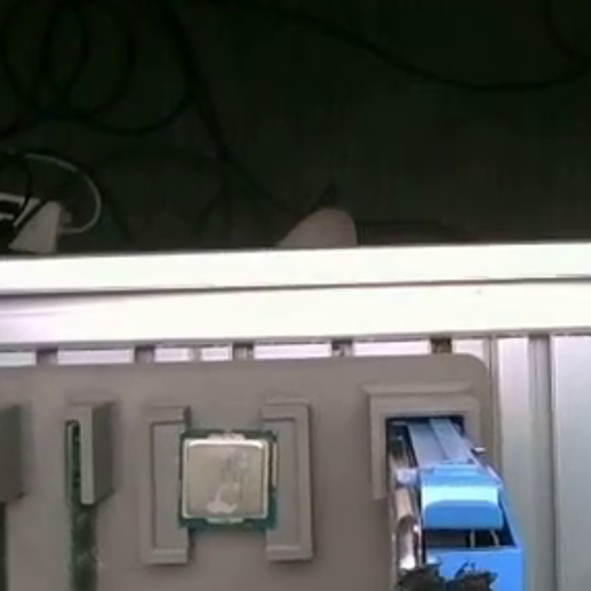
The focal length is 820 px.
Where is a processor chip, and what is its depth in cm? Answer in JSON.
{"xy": [227, 465], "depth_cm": 30.7}
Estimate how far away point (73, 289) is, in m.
0.327
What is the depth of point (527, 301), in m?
0.330
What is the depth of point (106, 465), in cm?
30.7
